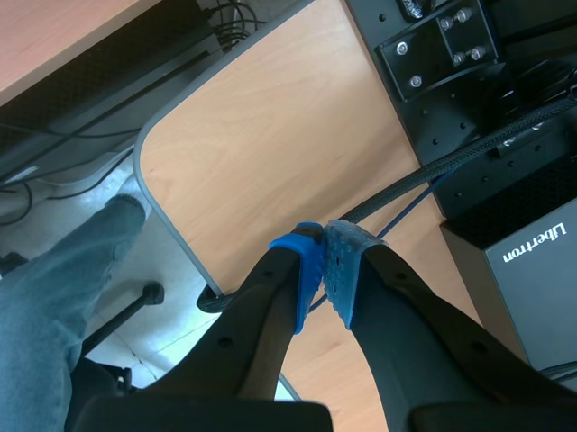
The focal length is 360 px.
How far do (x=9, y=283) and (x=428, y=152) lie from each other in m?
0.701

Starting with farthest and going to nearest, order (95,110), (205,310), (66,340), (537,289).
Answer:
(66,340) > (95,110) > (205,310) > (537,289)

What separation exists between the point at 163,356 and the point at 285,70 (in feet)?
3.746

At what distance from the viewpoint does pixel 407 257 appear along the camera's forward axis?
1.250ft

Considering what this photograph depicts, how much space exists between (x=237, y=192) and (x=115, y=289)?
3.109 ft

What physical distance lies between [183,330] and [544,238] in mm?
1098

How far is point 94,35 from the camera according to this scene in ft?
1.023

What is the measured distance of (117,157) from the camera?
3.371 feet

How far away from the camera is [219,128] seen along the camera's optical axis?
32.4 cm

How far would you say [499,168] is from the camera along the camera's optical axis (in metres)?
0.354

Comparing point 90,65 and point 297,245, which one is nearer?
point 297,245

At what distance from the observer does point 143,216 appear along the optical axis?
100.8cm

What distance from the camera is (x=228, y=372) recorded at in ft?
0.199

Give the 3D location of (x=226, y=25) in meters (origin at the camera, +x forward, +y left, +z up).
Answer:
(0.873, 0.161, 0.491)

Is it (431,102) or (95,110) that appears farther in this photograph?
(95,110)

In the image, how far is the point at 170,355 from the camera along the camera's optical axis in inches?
47.00

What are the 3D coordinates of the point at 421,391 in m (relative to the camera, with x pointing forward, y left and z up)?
(0.072, -0.027, -0.035)

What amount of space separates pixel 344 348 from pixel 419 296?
352 mm

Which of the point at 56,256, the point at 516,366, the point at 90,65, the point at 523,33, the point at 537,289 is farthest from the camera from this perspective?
the point at 56,256

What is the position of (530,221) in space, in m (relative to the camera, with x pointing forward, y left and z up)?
(0.300, -0.204, 0.001)

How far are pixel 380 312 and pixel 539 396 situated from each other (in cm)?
3.9

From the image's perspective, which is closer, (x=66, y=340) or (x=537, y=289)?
(x=537, y=289)

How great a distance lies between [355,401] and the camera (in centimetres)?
43.2
